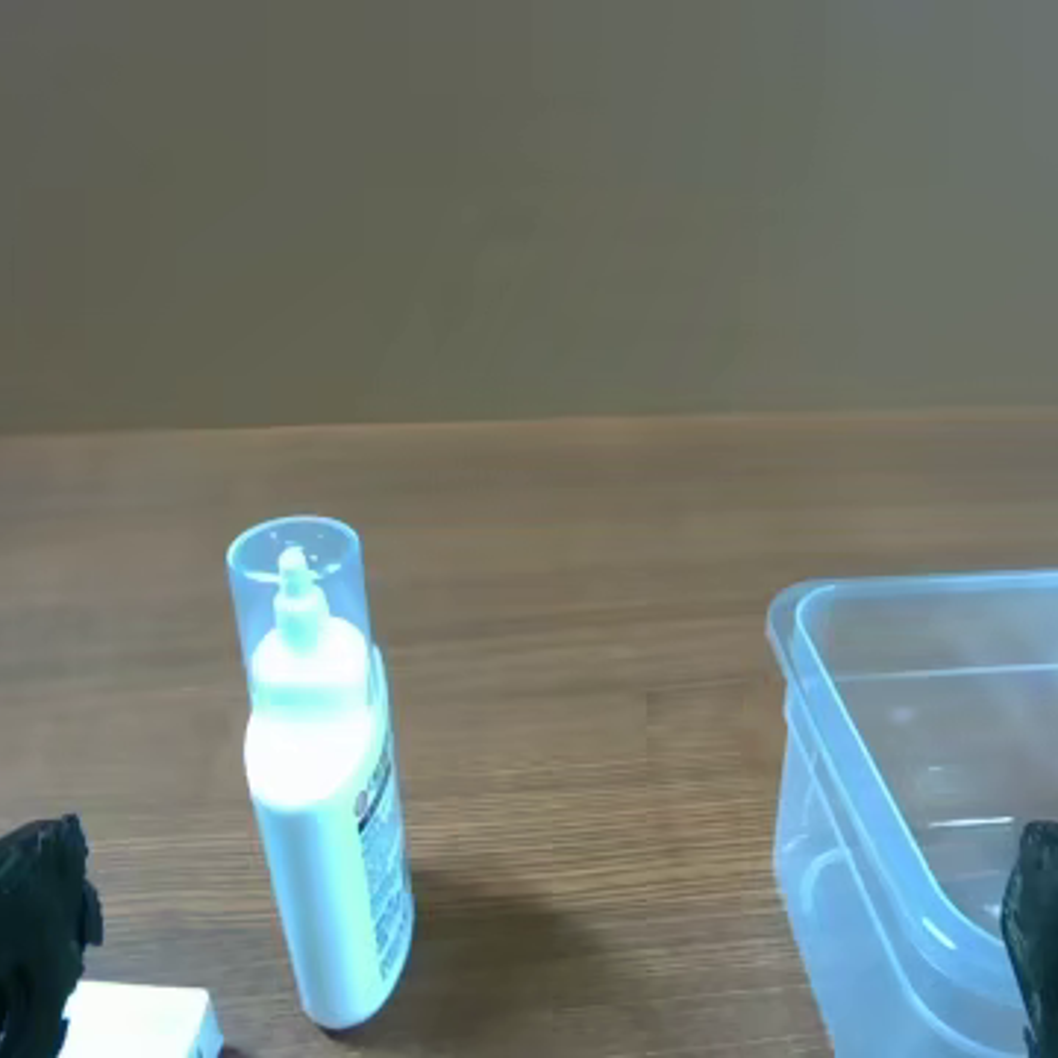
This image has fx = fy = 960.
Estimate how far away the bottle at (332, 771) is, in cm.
21.6
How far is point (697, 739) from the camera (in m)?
0.358
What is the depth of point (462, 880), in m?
0.303
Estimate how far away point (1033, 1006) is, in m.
0.090
